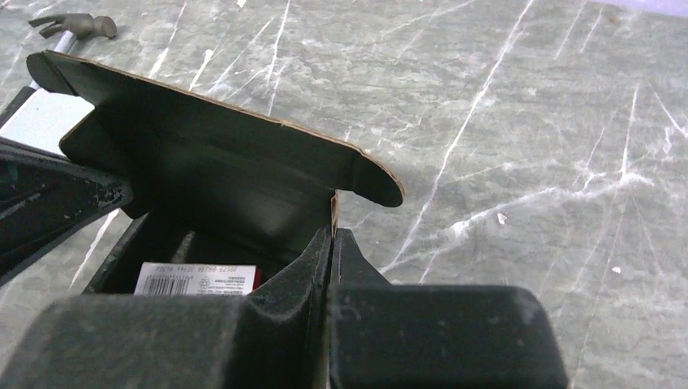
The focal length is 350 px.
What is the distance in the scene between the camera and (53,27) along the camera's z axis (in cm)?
31.2

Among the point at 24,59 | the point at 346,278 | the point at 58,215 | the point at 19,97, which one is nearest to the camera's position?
the point at 346,278

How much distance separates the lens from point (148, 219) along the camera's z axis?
0.212 m

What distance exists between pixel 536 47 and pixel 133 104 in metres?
0.323

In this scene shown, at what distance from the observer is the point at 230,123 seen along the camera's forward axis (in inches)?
4.94

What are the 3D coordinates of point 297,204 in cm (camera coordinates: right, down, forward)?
(-2.3, 0.5, 15.4)

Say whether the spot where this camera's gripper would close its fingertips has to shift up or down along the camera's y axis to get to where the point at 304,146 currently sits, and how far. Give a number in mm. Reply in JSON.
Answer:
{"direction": "up", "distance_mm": 35}

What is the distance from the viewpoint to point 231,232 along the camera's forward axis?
210mm

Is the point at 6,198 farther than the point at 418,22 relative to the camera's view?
No

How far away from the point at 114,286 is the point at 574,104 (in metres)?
0.351

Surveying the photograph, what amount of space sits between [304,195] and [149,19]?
29.9cm

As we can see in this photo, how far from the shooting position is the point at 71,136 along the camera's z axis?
14.9cm

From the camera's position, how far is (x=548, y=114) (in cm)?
28.0

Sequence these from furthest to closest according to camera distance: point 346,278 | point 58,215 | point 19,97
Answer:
point 19,97 > point 58,215 > point 346,278

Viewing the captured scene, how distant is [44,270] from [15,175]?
0.406 ft

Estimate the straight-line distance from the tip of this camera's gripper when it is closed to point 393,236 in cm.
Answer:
9.2

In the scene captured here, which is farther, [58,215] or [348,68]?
[348,68]

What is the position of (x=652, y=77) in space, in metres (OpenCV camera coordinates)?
(0.259, -0.099, 0.298)

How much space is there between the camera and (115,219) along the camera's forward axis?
0.239m

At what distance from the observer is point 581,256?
229 millimetres

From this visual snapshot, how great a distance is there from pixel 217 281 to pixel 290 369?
0.164m

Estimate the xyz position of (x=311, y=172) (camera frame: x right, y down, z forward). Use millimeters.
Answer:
(-14, -8, 131)

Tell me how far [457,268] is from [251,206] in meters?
0.135

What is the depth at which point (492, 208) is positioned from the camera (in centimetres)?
24.3

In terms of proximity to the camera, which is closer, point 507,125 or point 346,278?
point 346,278

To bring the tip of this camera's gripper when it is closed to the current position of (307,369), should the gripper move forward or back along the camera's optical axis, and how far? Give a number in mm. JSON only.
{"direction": "back", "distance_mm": 88}

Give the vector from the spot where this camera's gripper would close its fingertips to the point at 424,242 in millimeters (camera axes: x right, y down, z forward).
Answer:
(55, 14, 83)
